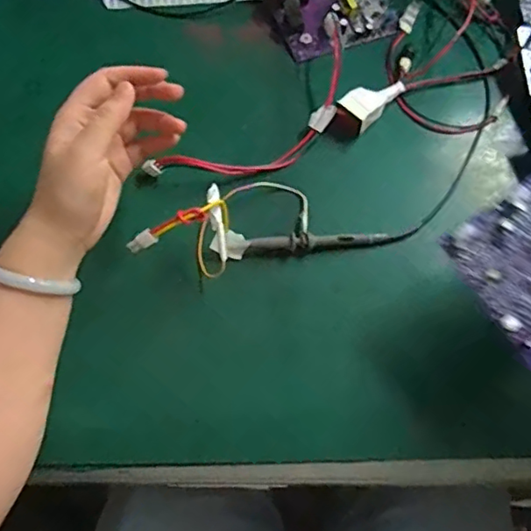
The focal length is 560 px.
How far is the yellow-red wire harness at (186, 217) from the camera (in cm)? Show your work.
Opposite edges: (143, 249), (233, 190)
True size ~ 8.4 cm
Size in the image = sqrt((233 - 143)**2 + (249 - 190)**2) = 108 px
Distance from the camera = focal length * true size / size in the image = 560 * 8.4 / 108 = 43.6 cm
